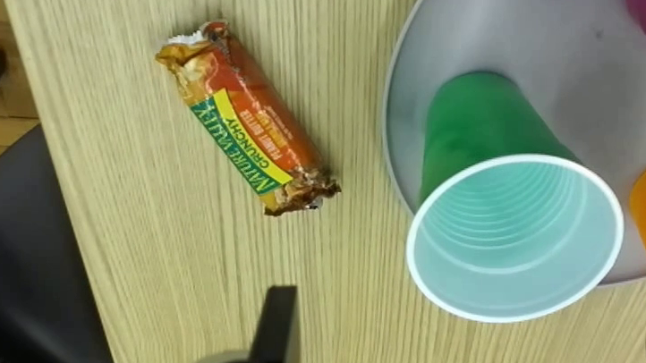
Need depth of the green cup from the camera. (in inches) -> 13.4
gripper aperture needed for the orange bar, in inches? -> 1.7
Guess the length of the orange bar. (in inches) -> 4.5
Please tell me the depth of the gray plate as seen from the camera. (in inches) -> 13.3
